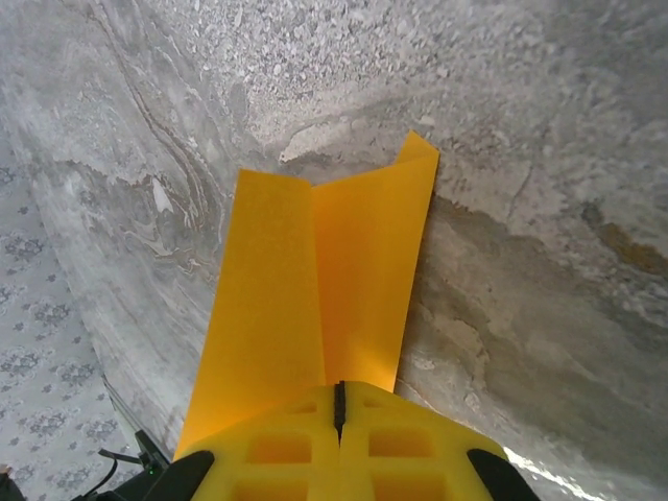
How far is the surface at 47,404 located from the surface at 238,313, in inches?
31.2 in
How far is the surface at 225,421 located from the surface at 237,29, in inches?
4.0 in
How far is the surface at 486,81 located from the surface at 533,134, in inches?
0.5 in
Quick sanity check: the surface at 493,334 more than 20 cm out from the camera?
nope
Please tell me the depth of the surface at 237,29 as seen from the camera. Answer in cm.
11.4 cm
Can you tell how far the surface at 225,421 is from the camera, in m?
0.085 m
